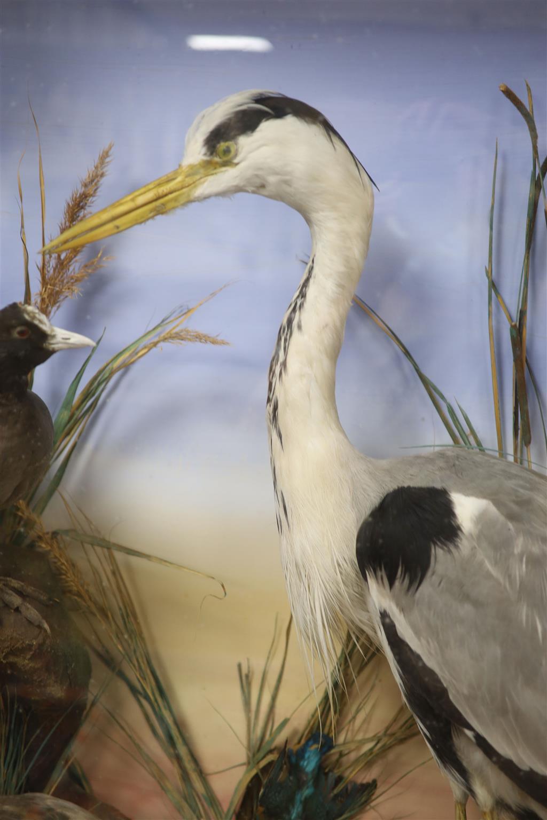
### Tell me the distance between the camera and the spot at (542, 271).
Looks like 59.7 centimeters.

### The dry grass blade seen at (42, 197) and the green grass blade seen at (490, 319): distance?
Somewhere around 30.9 centimeters.

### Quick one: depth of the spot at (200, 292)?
Estimated at 61.4 centimeters.

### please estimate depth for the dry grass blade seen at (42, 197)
The depth is 60.8 centimeters.

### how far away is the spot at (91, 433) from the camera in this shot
61.5 centimeters or so.

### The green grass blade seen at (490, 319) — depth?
The depth is 58.4 centimeters.

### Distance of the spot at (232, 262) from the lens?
Depth: 61.2 centimeters.

